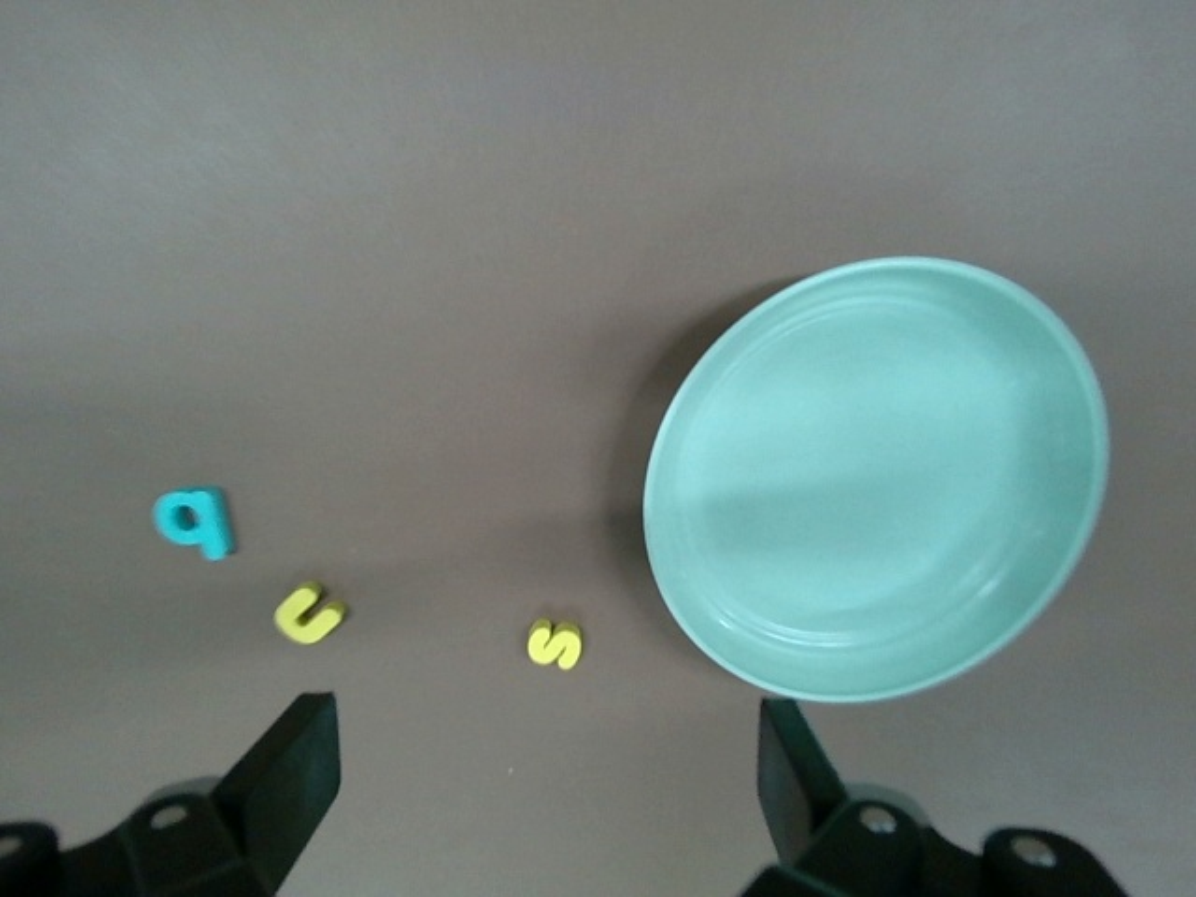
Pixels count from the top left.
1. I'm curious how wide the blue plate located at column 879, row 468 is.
19.7 centimeters
